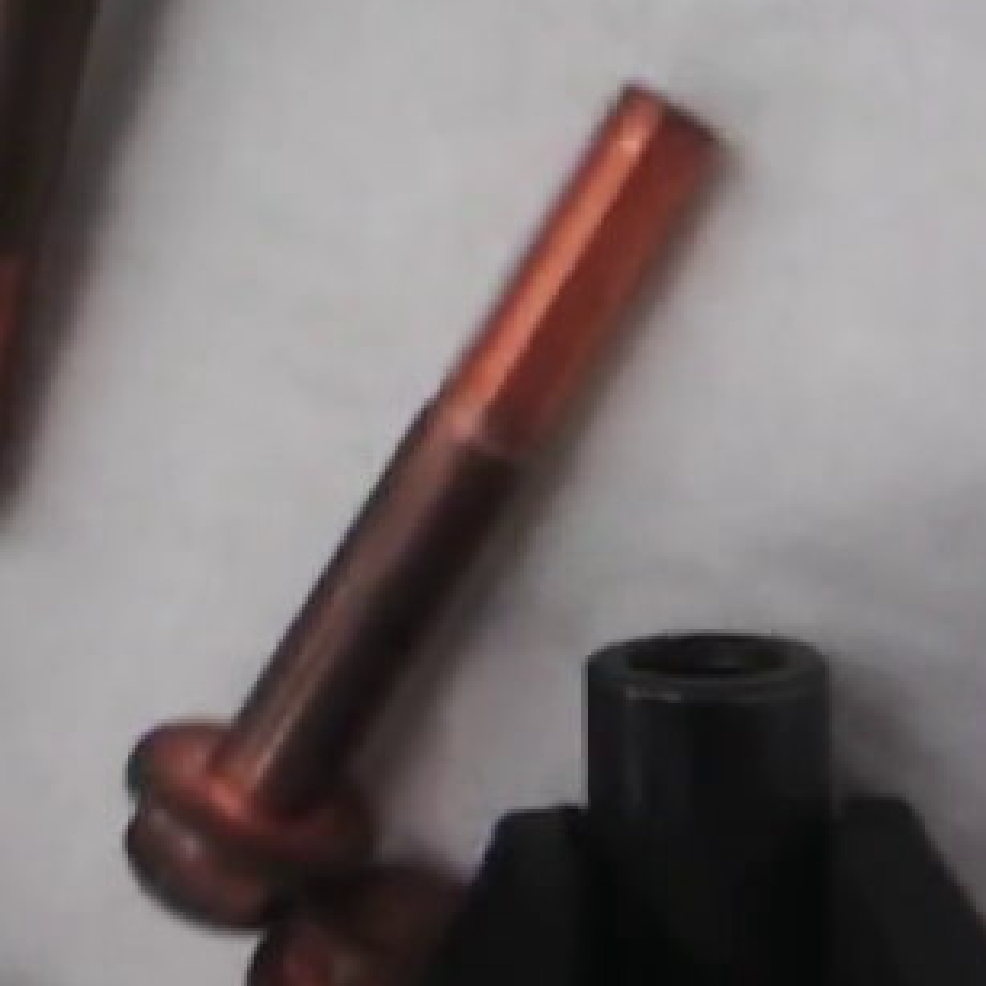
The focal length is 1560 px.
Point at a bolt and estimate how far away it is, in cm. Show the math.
Position in the image: (483, 419)
Endpoints: (172, 908), (693, 207)
Span in the image = √((693 − 172)² + (908 − 207)²) = 873 px
Actual span ≈ 6.8 cm
Distance = focal length × actual span ÷ span in the image = 1560 × 6.8 ÷ 873 = 12.2 cm
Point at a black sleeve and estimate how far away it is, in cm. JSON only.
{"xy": [701, 724], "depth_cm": 10.3}
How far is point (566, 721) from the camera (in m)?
0.130
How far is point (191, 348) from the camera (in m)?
0.131
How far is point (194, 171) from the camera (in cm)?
12.8
